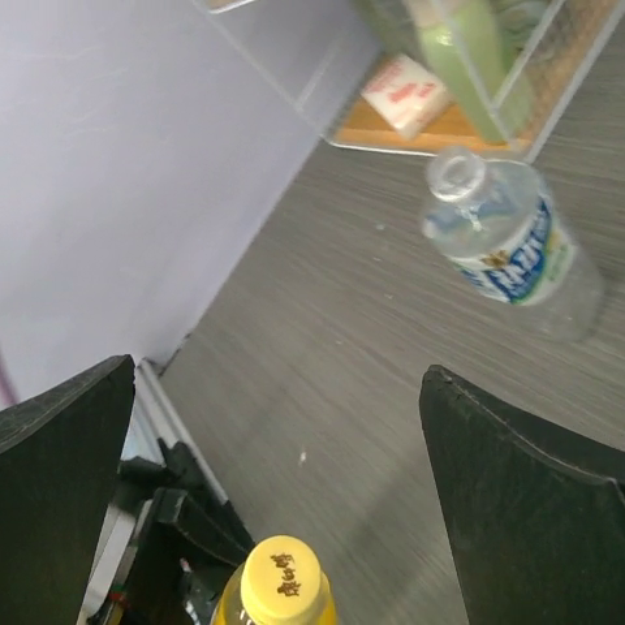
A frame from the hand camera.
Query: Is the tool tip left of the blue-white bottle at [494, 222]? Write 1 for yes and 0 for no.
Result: 1
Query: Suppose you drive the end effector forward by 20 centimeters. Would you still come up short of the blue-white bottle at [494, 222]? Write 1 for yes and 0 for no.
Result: 0
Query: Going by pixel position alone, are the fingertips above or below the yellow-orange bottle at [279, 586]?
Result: above
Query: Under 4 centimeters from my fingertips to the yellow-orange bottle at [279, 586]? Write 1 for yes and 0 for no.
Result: 0
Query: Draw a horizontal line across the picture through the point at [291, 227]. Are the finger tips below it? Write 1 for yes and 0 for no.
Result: 1
